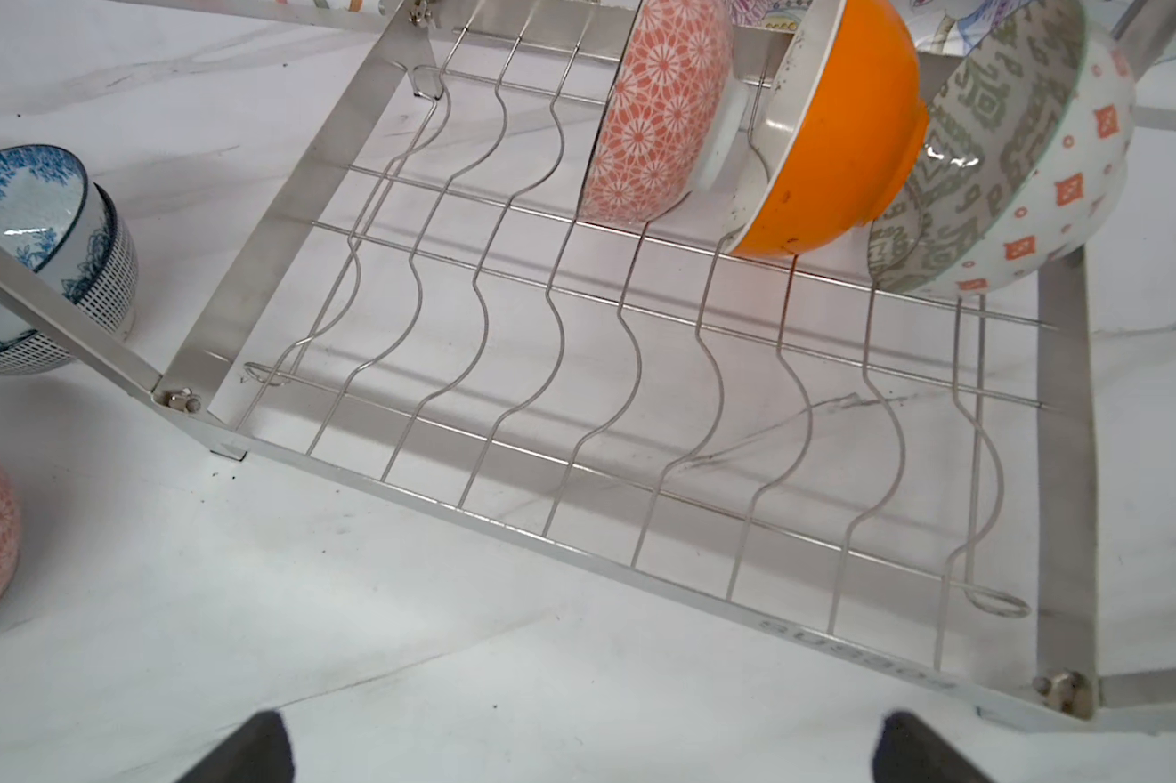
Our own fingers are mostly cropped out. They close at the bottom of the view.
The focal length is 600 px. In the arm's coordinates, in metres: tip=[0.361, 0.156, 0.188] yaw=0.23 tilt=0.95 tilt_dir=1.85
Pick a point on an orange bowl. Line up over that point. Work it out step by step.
Orange bowl: pixel (839, 133)
Spot straight below the gripper: (610, 750)
Error right in the image ≈ 0.093 m
Error up in the image ≈ 0.193 m
Image right, in the arm's axes = (cos(yaw), sin(yaw)) = (cos(0.23), sin(0.23)) = (0.974, 0.228)
Image up, in the arm's axes = (-sin(yaw), cos(yaw)) = (-0.228, 0.974)
Move = error right * image right + error up * image up = 0.093 * (0.974, 0.228) + 0.193 * (-0.228, 0.974) = (0.047, 0.209) m
New position = tip + move = (0.361, 0.156) + (0.047, 0.209) = (0.408, 0.365) m
Distance to move = sqrt(0.047^2 + 0.209^2) = 0.214 m
Lined up to begin with (within 0.02 m)? 0.214 >= 0.02, so no
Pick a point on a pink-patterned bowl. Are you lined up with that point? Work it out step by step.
Pink-patterned bowl: pixel (679, 96)
Spot straight below the gripper: (610, 750)
Error right in the image ≈ 0.035 m
Error up in the image ≈ 0.220 m
Image right, in the arm's axes = (cos(yaw), sin(yaw)) = (cos(0.23), sin(0.23)) = (0.974, 0.228)
Image up, in the arm's axes = (-sin(yaw), cos(yaw)) = (-0.228, 0.974)
Move = error right * image right + error up * image up = 0.035 * (0.974, 0.228) + 0.220 * (-0.228, 0.974) = (-0.016, 0.222) m
New position = tip + move = (0.361, 0.156) + (-0.016, 0.222) = (0.345, 0.378) m
Distance to move = sqrt((-0.016)^2 + 0.222^2) = 0.223 m
Lined up (within 0.02 m)? 0.223 >= 0.02, so no
